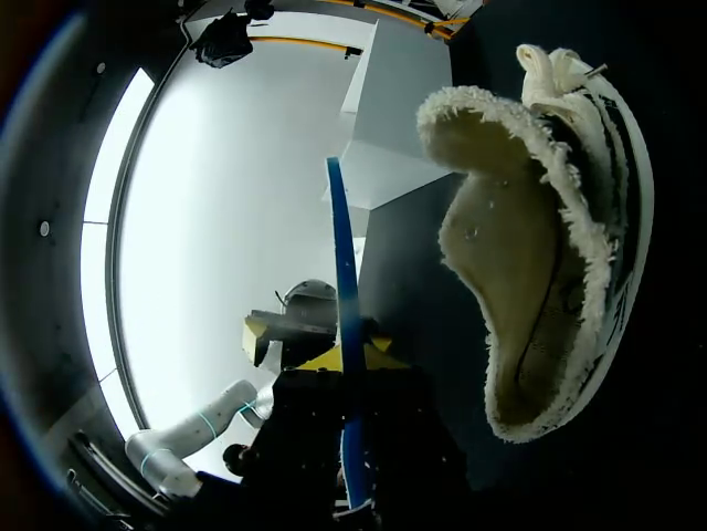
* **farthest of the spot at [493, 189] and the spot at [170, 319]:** the spot at [170, 319]
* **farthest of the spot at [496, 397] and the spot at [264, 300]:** the spot at [264, 300]
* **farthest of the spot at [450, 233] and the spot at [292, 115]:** the spot at [292, 115]
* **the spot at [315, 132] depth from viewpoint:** 1.3 metres
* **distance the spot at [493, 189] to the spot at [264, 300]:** 1.5 metres
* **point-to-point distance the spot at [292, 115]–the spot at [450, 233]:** 1.6 metres
